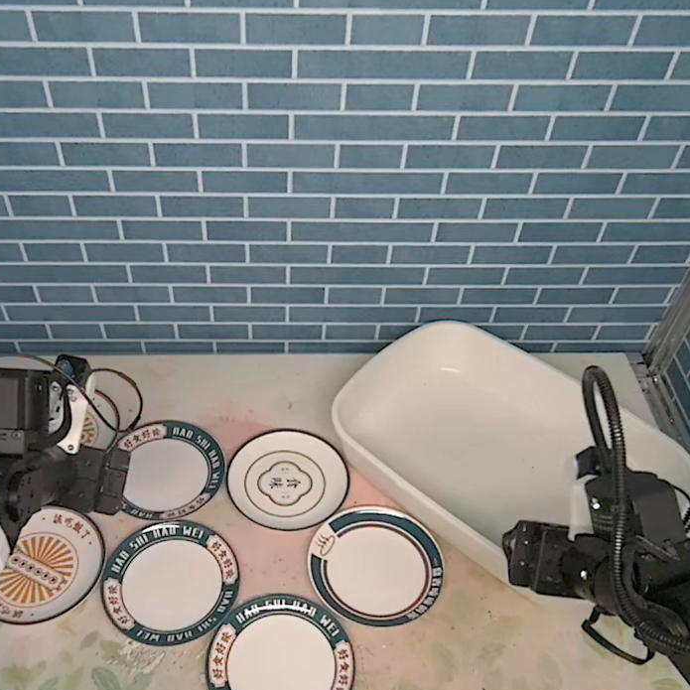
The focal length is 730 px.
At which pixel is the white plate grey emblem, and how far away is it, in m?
(285, 478), 1.074 m
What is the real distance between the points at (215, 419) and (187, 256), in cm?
25.4
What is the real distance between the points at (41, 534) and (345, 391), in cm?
47.4
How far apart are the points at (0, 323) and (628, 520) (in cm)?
102.0
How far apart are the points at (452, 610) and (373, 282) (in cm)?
51.1
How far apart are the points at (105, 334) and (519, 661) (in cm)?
81.7
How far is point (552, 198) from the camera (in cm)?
104.3
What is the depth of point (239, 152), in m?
0.99
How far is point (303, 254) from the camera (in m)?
1.11
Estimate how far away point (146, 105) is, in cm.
94.0
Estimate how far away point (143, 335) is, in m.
1.25
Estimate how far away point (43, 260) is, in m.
1.12
